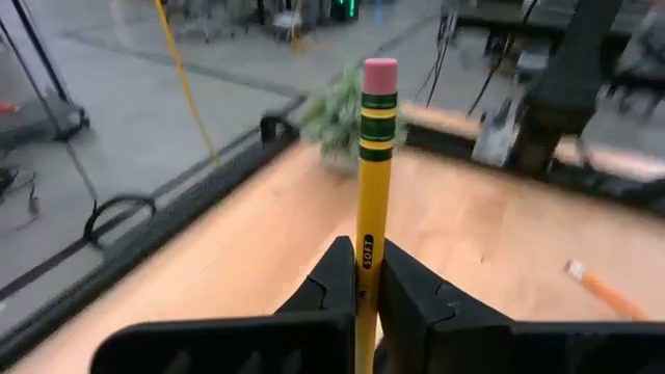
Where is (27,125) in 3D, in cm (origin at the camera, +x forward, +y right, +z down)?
(201.8, -186.3, -39.4)

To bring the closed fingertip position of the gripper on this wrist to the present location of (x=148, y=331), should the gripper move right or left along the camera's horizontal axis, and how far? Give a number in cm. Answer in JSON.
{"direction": "left", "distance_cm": 2.9}

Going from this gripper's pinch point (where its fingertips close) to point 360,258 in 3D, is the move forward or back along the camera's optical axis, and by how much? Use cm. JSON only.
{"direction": "back", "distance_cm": 2.3}

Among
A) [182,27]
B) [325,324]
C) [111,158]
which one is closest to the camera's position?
[325,324]

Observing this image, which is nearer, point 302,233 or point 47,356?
point 47,356

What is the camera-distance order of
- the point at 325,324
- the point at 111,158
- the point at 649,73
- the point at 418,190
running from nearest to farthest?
1. the point at 325,324
2. the point at 418,190
3. the point at 649,73
4. the point at 111,158

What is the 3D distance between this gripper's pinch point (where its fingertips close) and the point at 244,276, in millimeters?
288

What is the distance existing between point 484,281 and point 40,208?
2063 mm

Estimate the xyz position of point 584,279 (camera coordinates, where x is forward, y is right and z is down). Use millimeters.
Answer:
(371, 278, 100)

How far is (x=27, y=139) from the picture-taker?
2.061m

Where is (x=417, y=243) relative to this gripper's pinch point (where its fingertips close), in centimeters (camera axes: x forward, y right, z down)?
(30.0, 9.0, 4.6)

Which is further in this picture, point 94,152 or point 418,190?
point 94,152

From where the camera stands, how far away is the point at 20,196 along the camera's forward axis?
1710 mm

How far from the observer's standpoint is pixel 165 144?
2139 millimetres

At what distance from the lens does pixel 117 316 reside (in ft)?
1.063

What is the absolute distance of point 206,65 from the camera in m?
3.279

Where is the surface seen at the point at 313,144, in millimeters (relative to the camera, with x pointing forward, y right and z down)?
(584, -38, -78)

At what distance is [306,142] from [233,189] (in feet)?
0.541

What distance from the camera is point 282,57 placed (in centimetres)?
349.5

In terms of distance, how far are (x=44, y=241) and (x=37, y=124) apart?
40.03 inches

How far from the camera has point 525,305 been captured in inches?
13.58

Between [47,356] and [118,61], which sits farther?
[118,61]

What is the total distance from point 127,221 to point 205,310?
1450 millimetres

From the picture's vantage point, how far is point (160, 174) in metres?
1.898

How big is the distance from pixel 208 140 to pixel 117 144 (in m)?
0.562

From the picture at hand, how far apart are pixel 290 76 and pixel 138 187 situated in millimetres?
1770

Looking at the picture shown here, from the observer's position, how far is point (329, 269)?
8.0 cm
